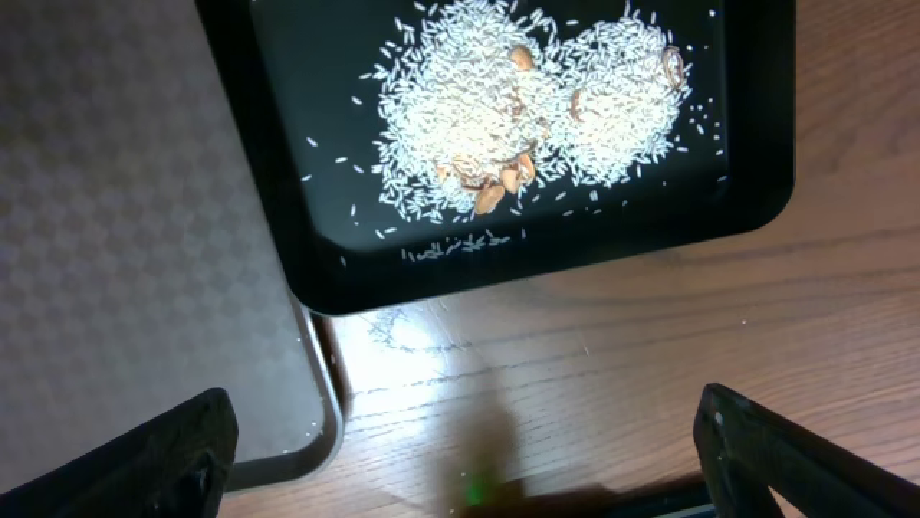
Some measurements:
- How far are you from the black tray seen at <298, 42>? Measure from the fingertips. Measure in centimeters. Roughly is fine. Write numbers in words.
- Twenty-three centimetres
